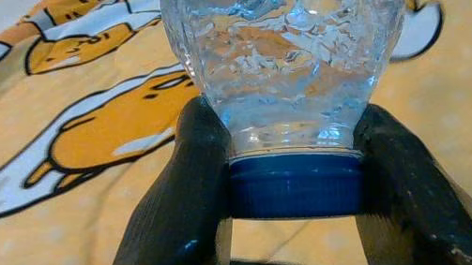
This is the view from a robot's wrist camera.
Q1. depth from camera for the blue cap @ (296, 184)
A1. It's 7 cm away.

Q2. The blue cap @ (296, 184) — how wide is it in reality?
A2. 1 cm wide.

